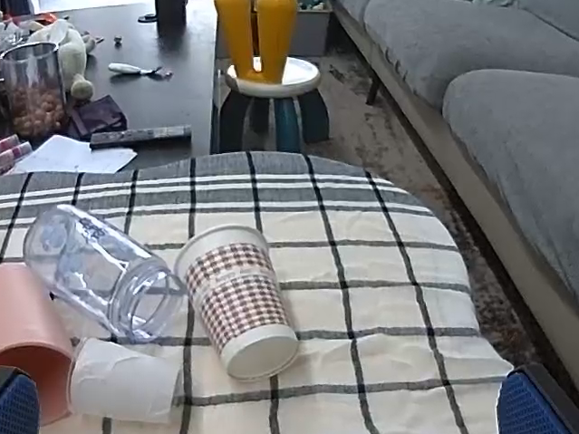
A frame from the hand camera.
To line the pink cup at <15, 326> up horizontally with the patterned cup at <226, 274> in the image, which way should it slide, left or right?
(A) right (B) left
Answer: (A) right
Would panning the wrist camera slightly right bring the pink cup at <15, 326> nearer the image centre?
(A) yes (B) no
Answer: (B) no
